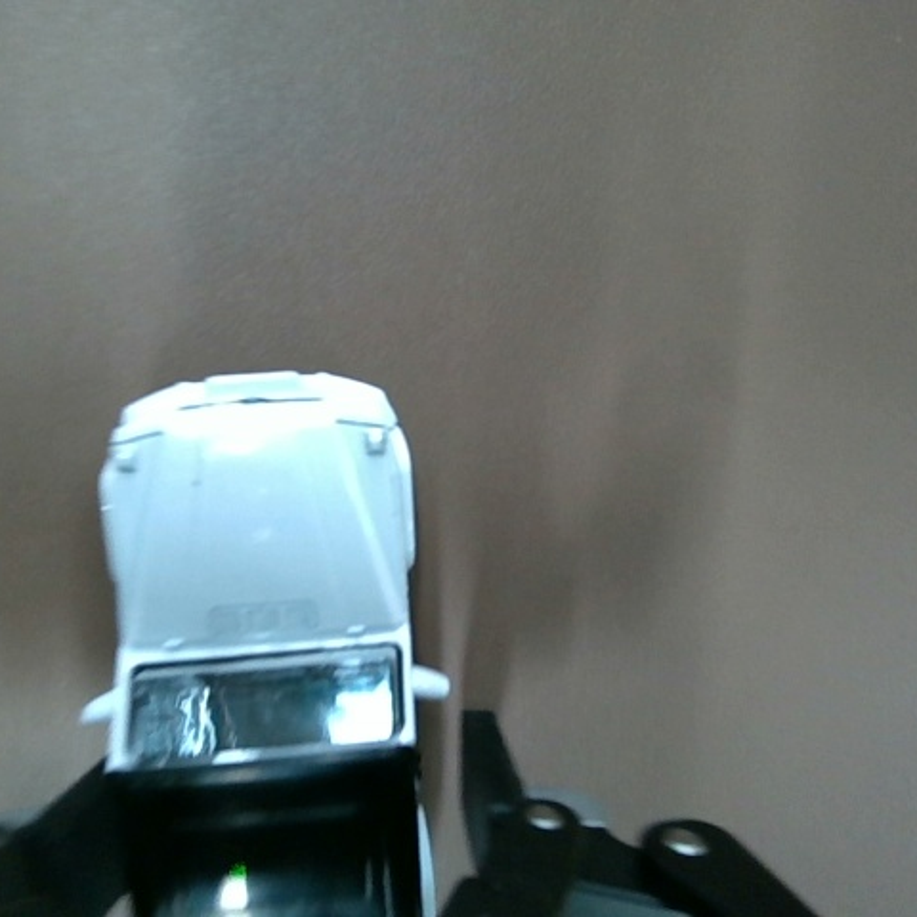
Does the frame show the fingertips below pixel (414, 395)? Yes.
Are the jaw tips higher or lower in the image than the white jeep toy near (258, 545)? In the image, the jaw tips appear lower than the white jeep toy near (258, 545).
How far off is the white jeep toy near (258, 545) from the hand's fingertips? 7.4 centimetres in a straight line.
